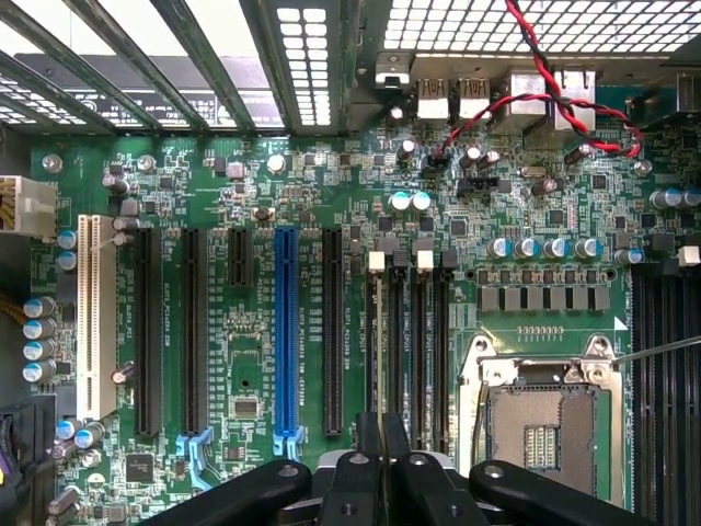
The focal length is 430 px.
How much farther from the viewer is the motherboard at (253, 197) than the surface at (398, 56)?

3.3 centimetres

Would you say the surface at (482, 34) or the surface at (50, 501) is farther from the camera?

The surface at (50, 501)

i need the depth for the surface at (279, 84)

14.5 centimetres

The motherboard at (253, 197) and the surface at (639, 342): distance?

19.2 centimetres

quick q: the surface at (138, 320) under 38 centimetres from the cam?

Yes

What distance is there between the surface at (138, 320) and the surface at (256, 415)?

6.8 centimetres

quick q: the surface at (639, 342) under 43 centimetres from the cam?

Yes

